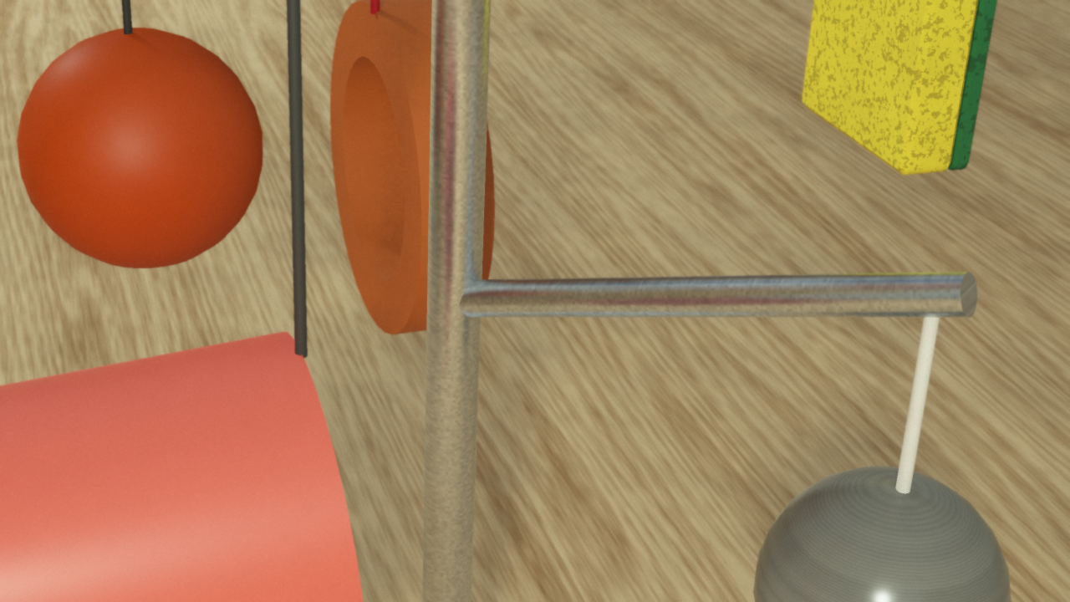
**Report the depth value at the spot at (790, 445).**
About 81.8 cm.

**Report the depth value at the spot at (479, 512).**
About 75.1 cm.

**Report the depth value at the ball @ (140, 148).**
About 42.1 cm.

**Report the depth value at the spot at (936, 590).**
About 39.9 cm.

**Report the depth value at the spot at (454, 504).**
About 50.0 cm.

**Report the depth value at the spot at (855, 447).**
About 81.9 cm.

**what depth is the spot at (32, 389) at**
About 35.2 cm.

